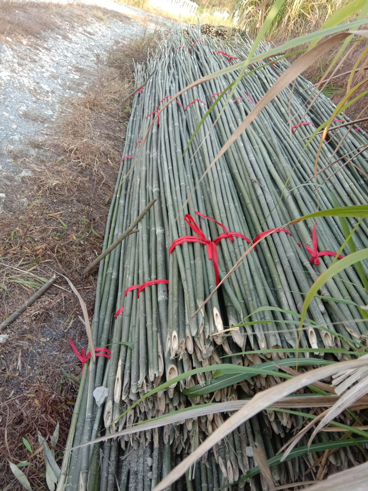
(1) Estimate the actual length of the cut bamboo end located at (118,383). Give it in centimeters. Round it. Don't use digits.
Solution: ten centimetres
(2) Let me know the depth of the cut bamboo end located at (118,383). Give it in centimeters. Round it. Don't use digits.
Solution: ninety-six centimetres
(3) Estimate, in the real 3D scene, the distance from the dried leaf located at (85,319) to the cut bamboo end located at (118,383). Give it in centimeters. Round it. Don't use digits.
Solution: seventeen centimetres
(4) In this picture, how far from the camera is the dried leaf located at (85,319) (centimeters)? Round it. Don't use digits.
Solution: ninety-eight centimetres
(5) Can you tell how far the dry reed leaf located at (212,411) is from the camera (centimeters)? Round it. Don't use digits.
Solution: sixty-four centimetres
